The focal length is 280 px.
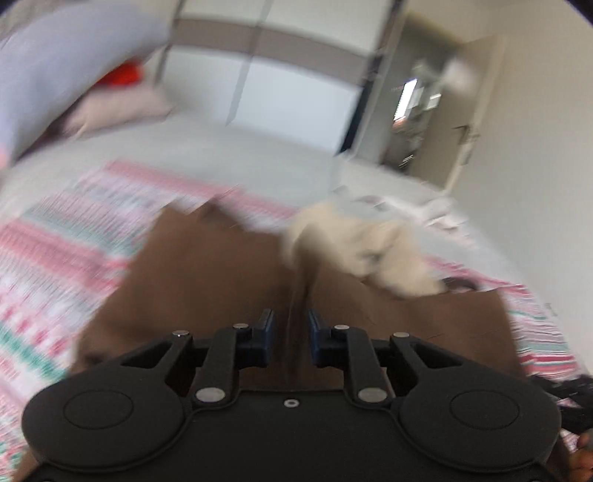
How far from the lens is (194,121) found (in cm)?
107.8

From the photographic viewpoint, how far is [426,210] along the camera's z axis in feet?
2.573

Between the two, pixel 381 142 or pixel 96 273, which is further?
pixel 381 142

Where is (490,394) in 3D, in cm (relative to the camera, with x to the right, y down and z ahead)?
(5.2, 3.7, 5.0)

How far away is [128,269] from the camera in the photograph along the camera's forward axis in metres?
0.238

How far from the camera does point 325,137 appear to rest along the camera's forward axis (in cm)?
191.9

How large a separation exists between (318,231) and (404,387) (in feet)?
1.024

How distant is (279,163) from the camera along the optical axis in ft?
2.709

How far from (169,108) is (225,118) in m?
0.933

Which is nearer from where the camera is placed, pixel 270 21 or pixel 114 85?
pixel 114 85

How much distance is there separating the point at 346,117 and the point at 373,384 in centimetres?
207.7

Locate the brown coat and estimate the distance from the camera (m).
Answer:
(208, 282), 0.255 m

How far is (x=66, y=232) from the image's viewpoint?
27.8 centimetres

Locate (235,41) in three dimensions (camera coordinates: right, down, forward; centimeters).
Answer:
(-40.0, -154.3, 155.6)

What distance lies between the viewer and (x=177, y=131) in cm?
85.8

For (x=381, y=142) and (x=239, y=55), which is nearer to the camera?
(x=239, y=55)

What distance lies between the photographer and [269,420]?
52 millimetres

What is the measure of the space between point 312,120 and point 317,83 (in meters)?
0.290
